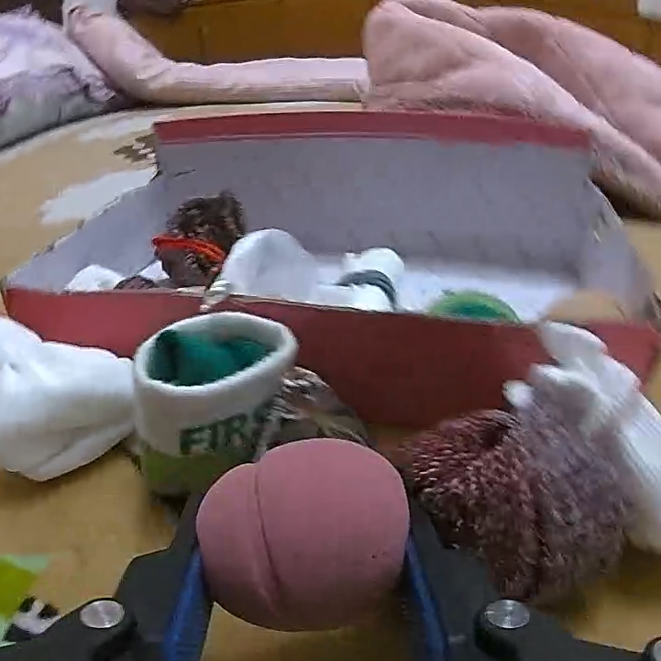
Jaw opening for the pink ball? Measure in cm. 3.9cm
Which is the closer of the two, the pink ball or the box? The pink ball
